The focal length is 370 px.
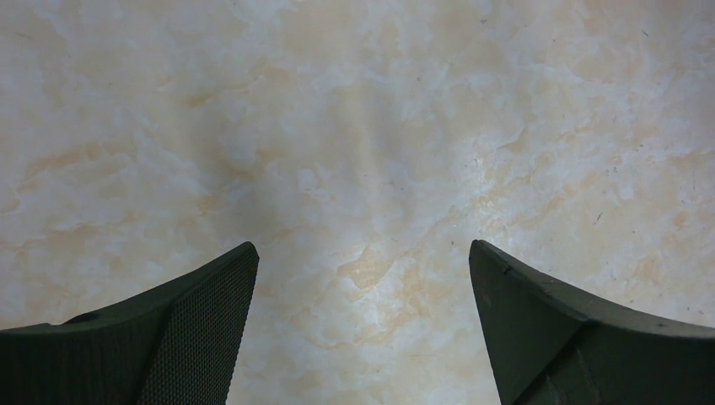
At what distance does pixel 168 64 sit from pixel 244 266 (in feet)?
0.611

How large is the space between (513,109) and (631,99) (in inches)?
3.84

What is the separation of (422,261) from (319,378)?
11.9 cm

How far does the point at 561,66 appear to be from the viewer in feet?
0.894

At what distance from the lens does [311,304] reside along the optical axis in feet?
0.892

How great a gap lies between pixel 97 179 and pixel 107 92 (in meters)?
0.059

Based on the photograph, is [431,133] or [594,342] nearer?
[594,342]

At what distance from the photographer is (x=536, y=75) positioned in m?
0.271

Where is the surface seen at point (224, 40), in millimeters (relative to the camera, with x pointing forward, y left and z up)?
(247, 95, 111)

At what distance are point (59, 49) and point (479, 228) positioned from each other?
0.316 m

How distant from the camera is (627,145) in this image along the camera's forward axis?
0.934 ft

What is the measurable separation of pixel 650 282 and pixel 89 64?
17.87 inches

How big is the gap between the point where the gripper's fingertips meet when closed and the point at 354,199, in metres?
0.120

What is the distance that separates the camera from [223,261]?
4.66 inches

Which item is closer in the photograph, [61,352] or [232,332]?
[61,352]

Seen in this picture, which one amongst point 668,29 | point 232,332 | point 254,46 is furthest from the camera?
point 668,29

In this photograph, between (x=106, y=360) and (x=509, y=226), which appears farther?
(x=509, y=226)

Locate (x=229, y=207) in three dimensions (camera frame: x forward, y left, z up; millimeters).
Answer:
(259, 95, -3)

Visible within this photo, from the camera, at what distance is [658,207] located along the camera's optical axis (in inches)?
11.53

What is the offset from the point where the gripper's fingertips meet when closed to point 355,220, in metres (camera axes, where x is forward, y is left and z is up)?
(0.120, 0.006, 0.006)

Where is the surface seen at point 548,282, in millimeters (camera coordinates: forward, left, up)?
(99, -50, -22)

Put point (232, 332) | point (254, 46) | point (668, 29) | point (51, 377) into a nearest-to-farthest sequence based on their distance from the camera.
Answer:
point (51, 377)
point (232, 332)
point (254, 46)
point (668, 29)

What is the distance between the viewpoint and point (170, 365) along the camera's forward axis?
8.2 cm

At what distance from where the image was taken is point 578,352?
7.3 centimetres

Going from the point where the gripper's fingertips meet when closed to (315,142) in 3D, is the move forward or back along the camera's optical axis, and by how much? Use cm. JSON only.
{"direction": "forward", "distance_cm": 11.1}

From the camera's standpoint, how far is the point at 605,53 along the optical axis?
10.83 inches

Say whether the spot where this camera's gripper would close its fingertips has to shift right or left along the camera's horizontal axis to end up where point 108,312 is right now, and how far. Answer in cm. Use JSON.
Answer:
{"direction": "left", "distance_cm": 5.8}
